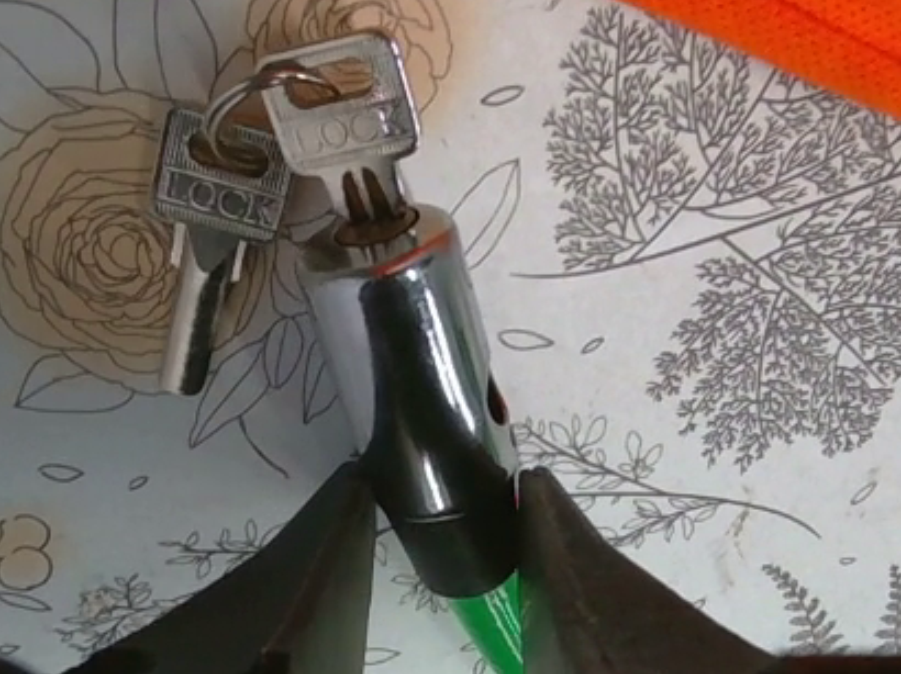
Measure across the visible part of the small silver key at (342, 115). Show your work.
Physical size: about 2.3 cm
Edge pixels: (322, 43), (372, 222)
Apparent size = sqrt((372 - 322)^2 + (222 - 43)^2) = 186 px
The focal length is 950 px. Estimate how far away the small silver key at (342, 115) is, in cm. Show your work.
Depth = focal length * physical size / apparent size = 950 * 2.3 / 186 = 11.7 cm
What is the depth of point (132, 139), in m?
0.124
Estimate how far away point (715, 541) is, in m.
0.171
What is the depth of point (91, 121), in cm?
12.2
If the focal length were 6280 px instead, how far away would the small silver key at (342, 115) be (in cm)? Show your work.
Depth = focal length * physical size / apparent size = 6280 * 2.3 / 186 = 77.7 cm
